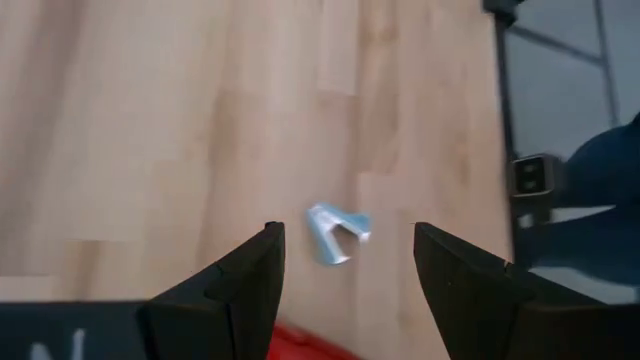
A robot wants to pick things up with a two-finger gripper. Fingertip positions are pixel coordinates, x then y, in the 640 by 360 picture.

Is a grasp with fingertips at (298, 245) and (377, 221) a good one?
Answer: Yes

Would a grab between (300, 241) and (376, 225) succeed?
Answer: Yes

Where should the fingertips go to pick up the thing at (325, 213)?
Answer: [[334, 194], [344, 271]]

